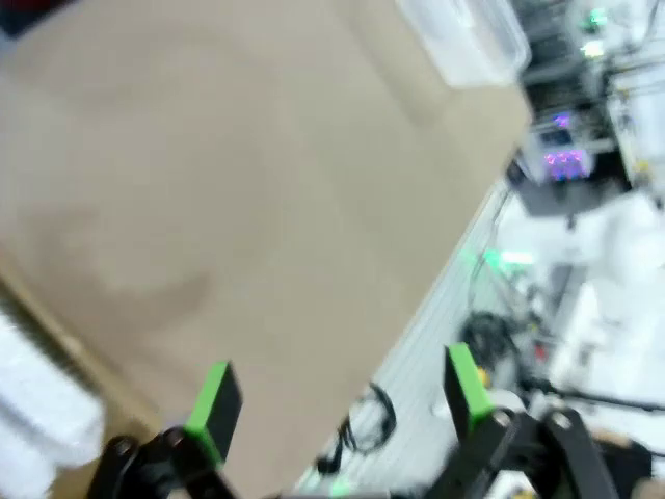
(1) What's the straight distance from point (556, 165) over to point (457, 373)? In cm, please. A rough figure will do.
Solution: They're about 304 cm apart.
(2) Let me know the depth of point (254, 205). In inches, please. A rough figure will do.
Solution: I'd estimate 16 in.
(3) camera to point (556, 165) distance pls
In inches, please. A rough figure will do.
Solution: Around 100 in.
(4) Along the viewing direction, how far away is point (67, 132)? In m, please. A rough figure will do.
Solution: Around 0.28 m.
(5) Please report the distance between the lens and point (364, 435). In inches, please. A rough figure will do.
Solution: It's roughly 26 in from the lens.
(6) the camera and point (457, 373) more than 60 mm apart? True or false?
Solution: True
